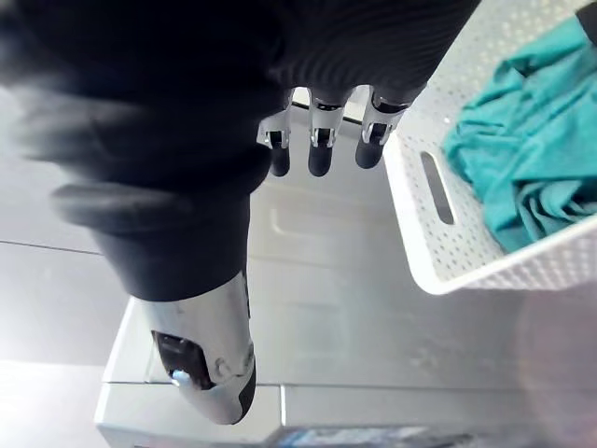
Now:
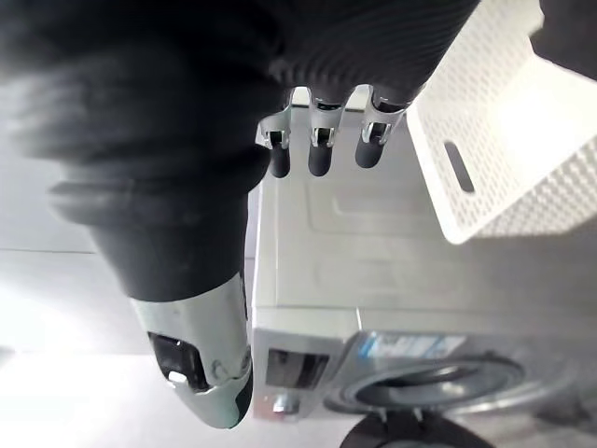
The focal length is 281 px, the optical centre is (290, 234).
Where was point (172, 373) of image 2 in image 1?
on the gripper
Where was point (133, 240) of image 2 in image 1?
on the gripper
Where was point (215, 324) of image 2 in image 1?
on the gripper
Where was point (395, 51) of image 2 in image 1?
on the gripper
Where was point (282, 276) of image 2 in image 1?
hidden
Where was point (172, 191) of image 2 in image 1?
on the gripper
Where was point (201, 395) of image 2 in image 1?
on the gripper
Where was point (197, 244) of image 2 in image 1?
on the gripper
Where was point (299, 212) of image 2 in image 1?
hidden
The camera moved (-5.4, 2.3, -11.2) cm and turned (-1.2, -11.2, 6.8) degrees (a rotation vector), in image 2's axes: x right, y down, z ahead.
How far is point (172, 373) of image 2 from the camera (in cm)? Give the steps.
Match in image 1: it moves with the camera, so can't triangulate
Depth ≈ 7.8 cm
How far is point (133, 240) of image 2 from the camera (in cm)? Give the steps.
Match in image 1: it moves with the camera, so can't triangulate
Depth ≈ 5.5 cm
